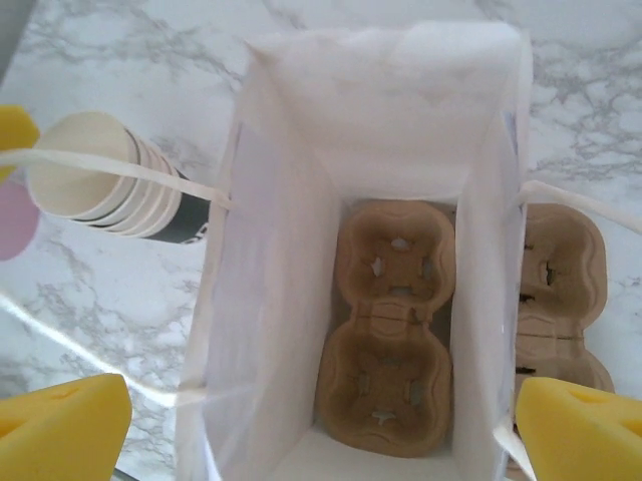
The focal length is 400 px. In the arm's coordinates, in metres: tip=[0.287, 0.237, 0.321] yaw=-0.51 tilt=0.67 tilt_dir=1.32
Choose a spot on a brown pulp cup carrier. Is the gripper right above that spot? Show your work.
Brown pulp cup carrier: pixel (386, 368)
Where the gripper would land: (386, 348)
Error right in the picture ≈ -0.001 m
Error up in the picture ≈ -0.019 m
Picture right, in the arm's axes = (cos(yaw), sin(yaw)) = (cos(-0.51), sin(-0.51)) = (0.873, -0.488)
Picture up, in the arm's axes = (-sin(yaw), cos(yaw)) = (0.488, 0.873)
Move = error right · picture right + error up · picture up = -0.001 · (0.873, -0.488) + (-0.019) · (0.488, 0.873) = (-0.010, -0.016) m
Target = tip + move = (0.287, 0.237) + (-0.010, -0.016) = (0.277, 0.221) m
Length of the move = √((-0.010)² + (-0.016)²) = 0.019 m
Lined up (within 0.02 m)? 0.019 < 0.02, so yes
